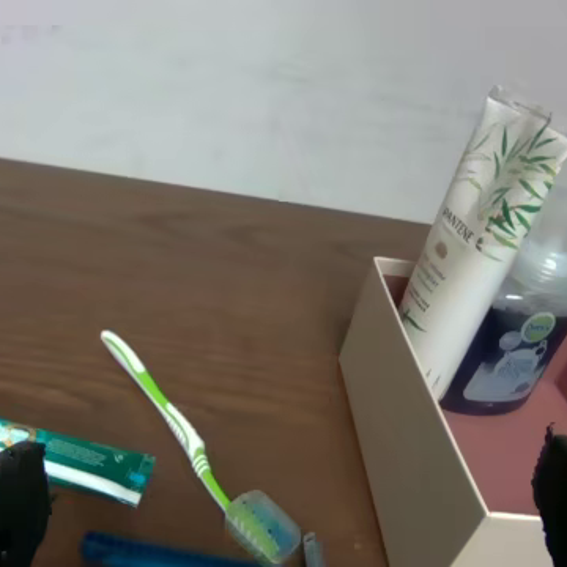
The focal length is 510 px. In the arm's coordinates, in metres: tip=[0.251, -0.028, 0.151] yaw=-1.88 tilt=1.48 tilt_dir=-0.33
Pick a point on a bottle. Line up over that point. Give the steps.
Bottle: at (522, 142)
Where the gripper would land: below the image
Offset right in the image ≈ 0.114 m
Offset up in the image ≈ 0.190 m
Image right, in the arm's axes = (cos(yaw), sin(yaw)) = (cos(-1.88), sin(-1.88)) = (-0.304, -0.953)
Image up, in the arm's axes = (-sin(yaw), cos(yaw)) = (0.953, -0.304)
Move = offset right × image right + offset up × image up = 0.114 × (-0.304, -0.953) + 0.190 × (0.953, -0.304) = (0.146, -0.166) m
New position = tip + move = (0.251, -0.028) + (0.146, -0.166) = (0.397, -0.194) m
Length of the move = √(0.146² + (-0.166)²) = 0.221 m
Already lined up (within 0.02 m)? 0.221 ≥ 0.02, so no
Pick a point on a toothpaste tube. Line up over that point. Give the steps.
Toothpaste tube: at (95, 466)
Where the gripper would land: below the image
Offset right in the image ≈ -0.061 m
Offset up in the image ≈ 0.108 m
Image right, in the arm's axes = (cos(yaw), sin(yaw)) = (cos(-1.88), sin(-1.88)) = (-0.304, -0.953)
Image up, in the arm's axes = (-sin(yaw), cos(yaw)) = (0.953, -0.304)
Move = offset right × image right + offset up × image up = -0.061 × (-0.304, -0.953) + 0.108 × (0.953, -0.304) = (0.121, 0.025) m
New position = tip + move = (0.251, -0.028) + (0.121, 0.025) = (0.372, -0.003) m
Length of the move = √(0.121² + 0.025²) = 0.124 m
Already lined up (within 0.02 m)? 0.124 ≥ 0.02, so no
